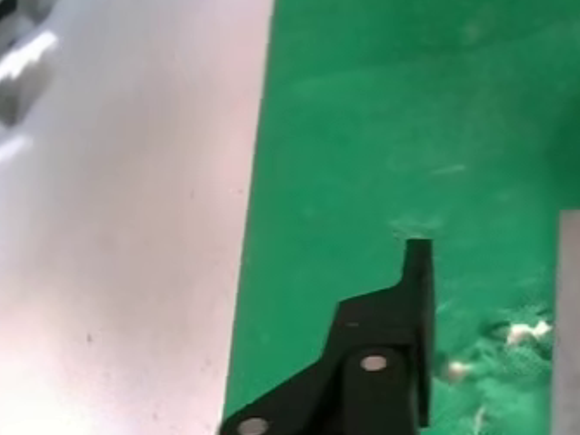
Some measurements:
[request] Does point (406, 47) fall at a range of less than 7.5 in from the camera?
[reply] no
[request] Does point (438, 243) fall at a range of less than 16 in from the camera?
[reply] yes
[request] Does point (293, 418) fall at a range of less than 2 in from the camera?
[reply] no
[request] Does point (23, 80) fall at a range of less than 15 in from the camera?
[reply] no
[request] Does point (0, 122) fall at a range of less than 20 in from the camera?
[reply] no
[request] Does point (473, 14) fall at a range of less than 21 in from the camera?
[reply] yes
